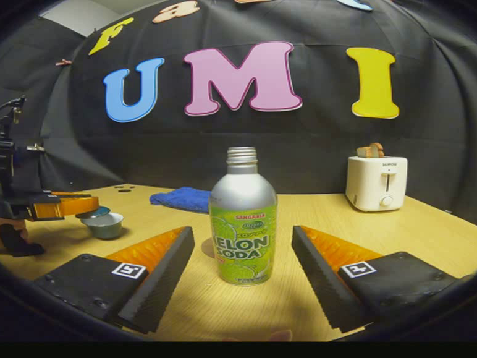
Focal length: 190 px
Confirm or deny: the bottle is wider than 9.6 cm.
no
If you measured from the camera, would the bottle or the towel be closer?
The nearer one is the bottle.
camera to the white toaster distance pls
33.9 cm from the camera.
